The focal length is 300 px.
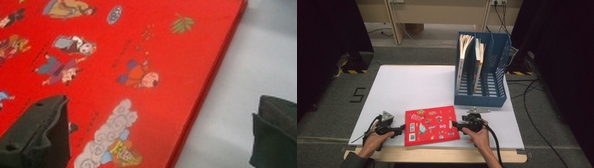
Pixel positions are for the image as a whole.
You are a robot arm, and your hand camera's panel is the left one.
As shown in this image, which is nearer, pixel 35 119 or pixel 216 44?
pixel 35 119

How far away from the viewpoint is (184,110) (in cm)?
13.8

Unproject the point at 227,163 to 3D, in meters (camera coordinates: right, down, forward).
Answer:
(0.032, 0.032, 0.123)

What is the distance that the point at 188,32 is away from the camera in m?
0.164

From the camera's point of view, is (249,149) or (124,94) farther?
(124,94)

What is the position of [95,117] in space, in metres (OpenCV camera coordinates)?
(-0.027, 0.017, 0.152)

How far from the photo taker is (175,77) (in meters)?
0.150

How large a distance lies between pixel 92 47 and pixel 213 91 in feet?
0.260

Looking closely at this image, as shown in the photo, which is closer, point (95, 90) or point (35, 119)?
point (35, 119)

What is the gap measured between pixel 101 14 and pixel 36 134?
13.5 cm

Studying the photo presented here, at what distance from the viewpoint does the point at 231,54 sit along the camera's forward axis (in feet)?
0.500

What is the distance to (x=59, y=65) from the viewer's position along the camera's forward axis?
0.596 feet

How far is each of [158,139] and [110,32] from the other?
0.262 ft

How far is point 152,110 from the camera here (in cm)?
14.4

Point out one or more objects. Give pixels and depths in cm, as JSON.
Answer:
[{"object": "cover", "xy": [51, 52], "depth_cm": 19.0}]

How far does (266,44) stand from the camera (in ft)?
0.490

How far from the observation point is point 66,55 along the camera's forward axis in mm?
184

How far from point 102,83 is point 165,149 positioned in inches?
2.13
